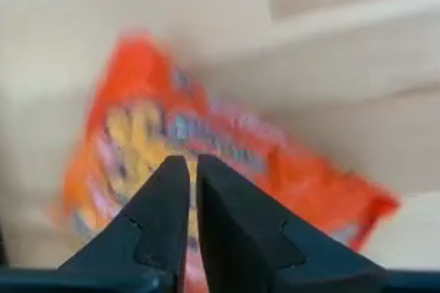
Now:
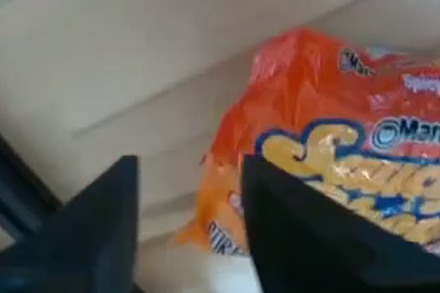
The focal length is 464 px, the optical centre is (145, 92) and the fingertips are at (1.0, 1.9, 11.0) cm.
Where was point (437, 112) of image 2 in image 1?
[223, 128]
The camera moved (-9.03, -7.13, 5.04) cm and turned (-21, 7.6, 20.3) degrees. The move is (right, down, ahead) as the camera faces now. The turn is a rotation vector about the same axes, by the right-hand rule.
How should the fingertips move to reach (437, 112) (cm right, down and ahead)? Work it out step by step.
Match in image 1: (223, 128)
Lens distortion: small
With the camera's turn undone = (223, 128) rotated by (21, -7.6, -20.3) degrees = (141, -62)
Shift in x = 141 - 437 = -296 px
Pixels from centre = 141 - 145 = -4 px
Depth = (focal length · move right - pixels from centre · move ahead) / shift = (464 · (-9.03) - (-4) · 5.04) / (-296) = (-4189.92 - (-20.16)) / (-296) = -4169.76 / (-296) = 14.1 cm
Right of the camera = (x - centre x) · depth / focal length = (437 - 145) · 14.1 / 464 = 8.9 cm
Down from the camera = (y - centre y) · depth / focal length = (112 - 92) · 14.1 / 464 = 0.6 cm
From the fingertips = (right, down, depth) - fingertips = (8.9, 0.6, 14.1) - (1.0, 1.9, 11.0) = (7.9, -1.3, 3.1) cm
Between the fingers? no
